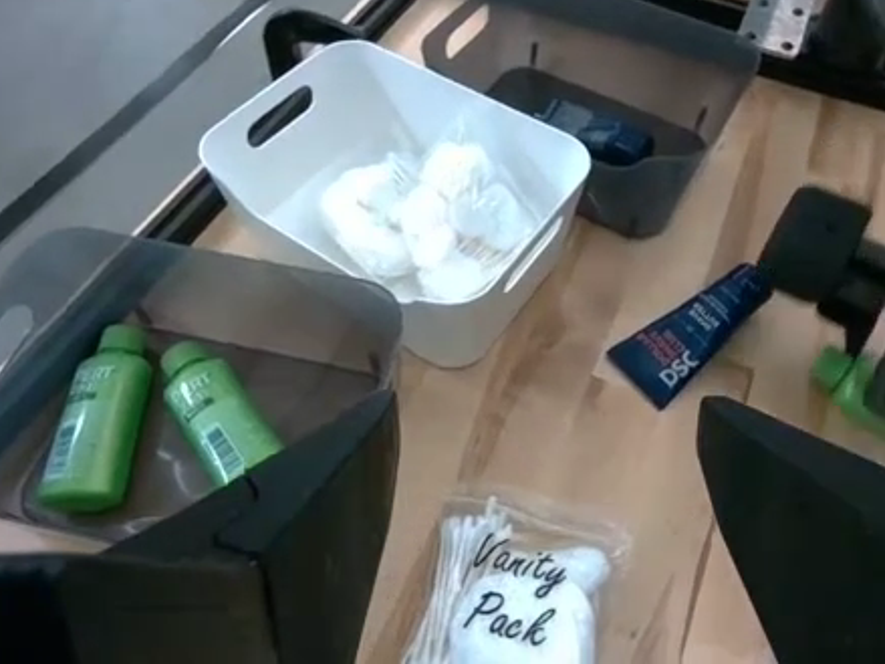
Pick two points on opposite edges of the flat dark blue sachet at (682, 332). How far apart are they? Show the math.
Actual size ≈ 10.4 cm
Edge pixels: (631, 384), (751, 264)
Size in the image = √((751 - 631)² + (384 - 264)²) = 170 px
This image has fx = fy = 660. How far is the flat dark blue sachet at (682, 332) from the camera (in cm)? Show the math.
Depth = focal length · actual size / size in the image = 660 · 10.4 / 170 = 40.4 cm
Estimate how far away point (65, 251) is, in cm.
33.0
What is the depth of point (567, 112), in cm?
48.3
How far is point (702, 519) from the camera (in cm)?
33.5
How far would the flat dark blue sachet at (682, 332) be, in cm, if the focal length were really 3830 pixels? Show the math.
Depth = focal length · actual size / size in the image = 3830 · 10.4 / 170 = 234.3 cm
